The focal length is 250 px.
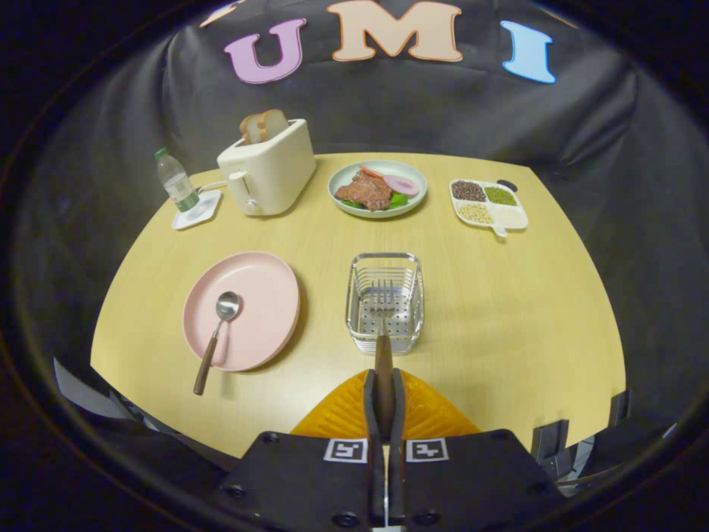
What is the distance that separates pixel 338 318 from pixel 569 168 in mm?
879

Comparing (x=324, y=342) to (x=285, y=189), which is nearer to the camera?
(x=324, y=342)

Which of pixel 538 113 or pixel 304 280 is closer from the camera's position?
pixel 304 280

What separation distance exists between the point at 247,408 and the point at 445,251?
41.3 centimetres

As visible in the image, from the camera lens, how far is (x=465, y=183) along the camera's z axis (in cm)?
49.0

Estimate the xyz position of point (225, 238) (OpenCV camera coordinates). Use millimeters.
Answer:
(-274, -67, 473)

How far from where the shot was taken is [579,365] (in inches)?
8.88

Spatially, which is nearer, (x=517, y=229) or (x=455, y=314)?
(x=455, y=314)

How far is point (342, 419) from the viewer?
0.279 feet

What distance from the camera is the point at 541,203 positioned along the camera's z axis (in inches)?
18.29

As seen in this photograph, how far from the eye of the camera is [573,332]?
10.36 inches

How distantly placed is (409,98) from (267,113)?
0.424 m

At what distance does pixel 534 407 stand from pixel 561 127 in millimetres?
828

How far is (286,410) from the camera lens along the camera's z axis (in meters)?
0.255

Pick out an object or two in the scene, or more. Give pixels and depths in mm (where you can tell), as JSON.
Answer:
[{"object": "cream toaster", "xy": [269, 171], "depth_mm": 399}, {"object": "pale wooden tabletop", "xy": [502, 311], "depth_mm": 311}, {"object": "small plastic water bottle", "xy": [174, 181]}, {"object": "wooden-handled steel spoon", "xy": [216, 338], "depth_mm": 299}, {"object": "round pink plate", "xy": [269, 296], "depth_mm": 364}, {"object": "rectangular wire cutlery holder", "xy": [385, 301]}]

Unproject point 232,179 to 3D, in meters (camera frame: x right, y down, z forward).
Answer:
(-0.220, -0.174, 0.377)

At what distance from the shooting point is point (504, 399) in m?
0.227

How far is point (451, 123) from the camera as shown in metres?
0.582
